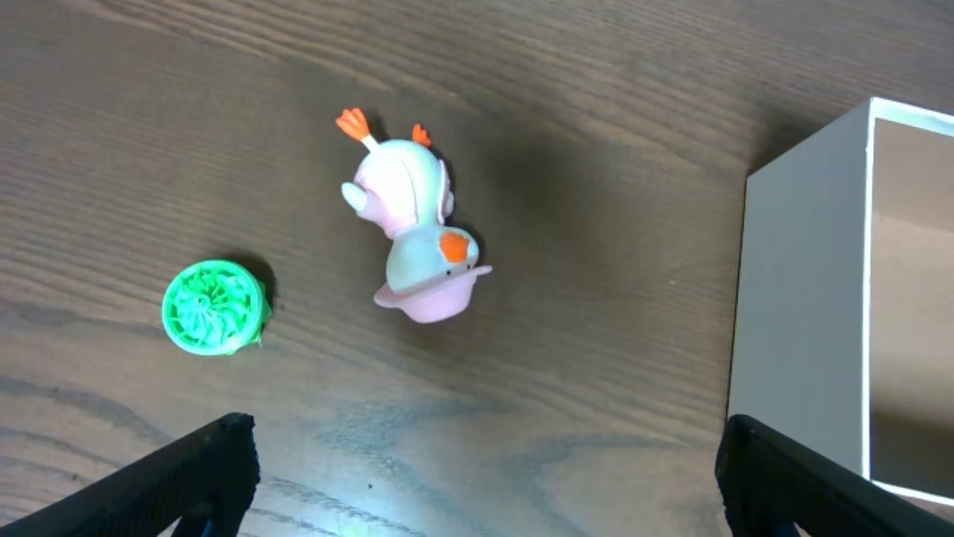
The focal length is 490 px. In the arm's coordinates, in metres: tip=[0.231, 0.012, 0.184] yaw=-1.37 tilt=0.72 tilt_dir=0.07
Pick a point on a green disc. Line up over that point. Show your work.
Green disc: at (215, 306)
Going straight down, the gripper lands at: (440, 410)
Offset right in the image ≈ -0.123 m
Offset up in the image ≈ 0.054 m
Image right, in the arm's axes = (cos(yaw), sin(yaw)) = (cos(-1.37), sin(-1.37)) = (0.199, -0.980)
Image up, in the arm's axes = (-sin(yaw), cos(yaw)) = (0.980, 0.199)
Move = offset right × image right + offset up × image up = -0.123 × (0.199, -0.980) + 0.054 × (0.980, 0.199) = (0.028, 0.131) m
Target = tip + move = (0.231, 0.012) + (0.028, 0.131) = (0.259, 0.143) m
Distance to move = √(0.028² + 0.131²) = 0.134 m
Lined up before moving (within 0.02 m)? 0.134 ≥ 0.02, so no
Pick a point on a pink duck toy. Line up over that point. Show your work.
Pink duck toy: at (413, 246)
Going straight down, the gripper lands at: (440, 410)
Offset right in the image ≈ -0.019 m
Offset up in the image ≈ 0.083 m
Image right, in the arm's axes = (cos(yaw), sin(yaw)) = (cos(-1.37), sin(-1.37)) = (0.199, -0.980)
Image up, in the arm's axes = (-sin(yaw), cos(yaw)) = (0.980, 0.199)
Move = offset right × image right + offset up × image up = -0.019 × (0.199, -0.980) + 0.083 × (0.980, 0.199) = (0.078, 0.035) m
Target = tip + move = (0.231, 0.012) + (0.078, 0.035) = (0.309, 0.047) m
Distance to move = √(0.078² + 0.035²) = 0.085 m
Lined up before moving (within 0.02 m)? 0.085 ≥ 0.02, so no
